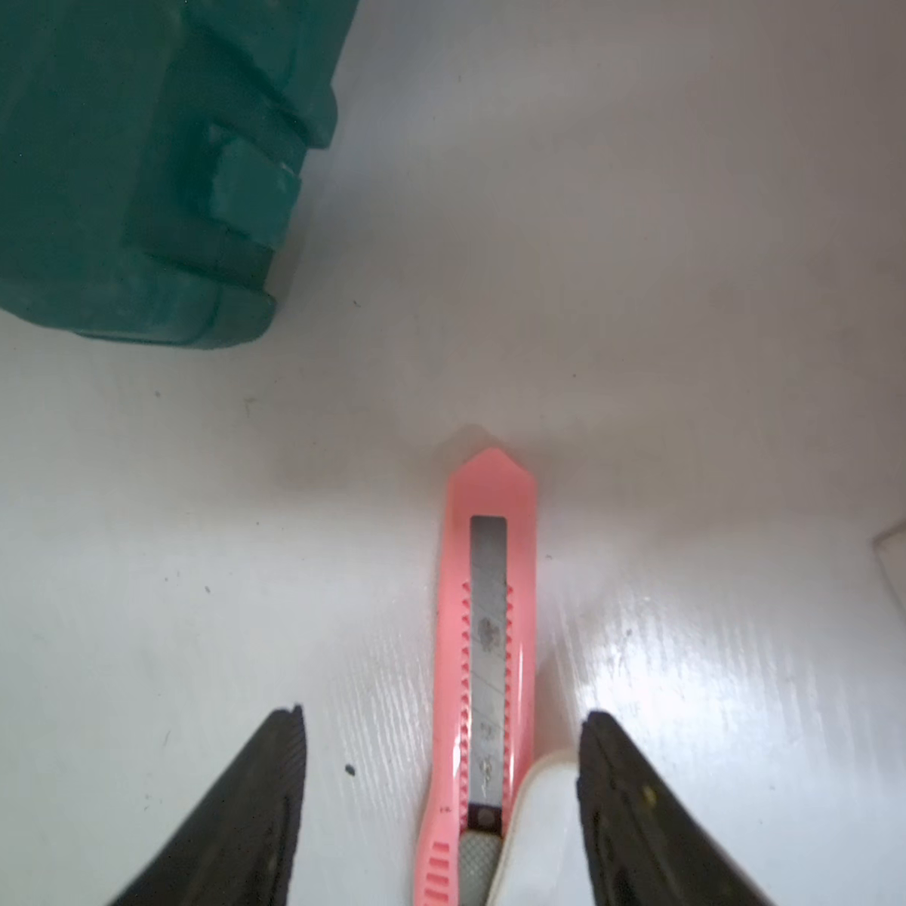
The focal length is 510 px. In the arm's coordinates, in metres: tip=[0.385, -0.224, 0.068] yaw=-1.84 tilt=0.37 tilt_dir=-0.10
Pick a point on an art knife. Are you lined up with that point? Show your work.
Art knife: at (491, 629)
Where the gripper would land: (452, 624)
Gap right in the image ≈ 0.012 m
Gap up in the image ≈ -0.001 m
Image right, in the arm's axes = (cos(yaw), sin(yaw)) = (cos(-1.84), sin(-1.84)) = (-0.266, -0.964)
Image up, in the arm's axes = (-sin(yaw), cos(yaw)) = (0.964, -0.266)
Move = gap right × image right + gap up × image up = 0.012 × (-0.266, -0.964) + (-0.001) × (0.964, -0.266) = (-0.004, -0.011) m
Goal = tip + move = (0.385, -0.224) + (-0.004, -0.011) = (0.381, -0.235) m
Distance to move = √((-0.004)² + (-0.011)²) = 0.012 m
Lined up (within 0.02 m)? 0.012 < 0.02, so yes
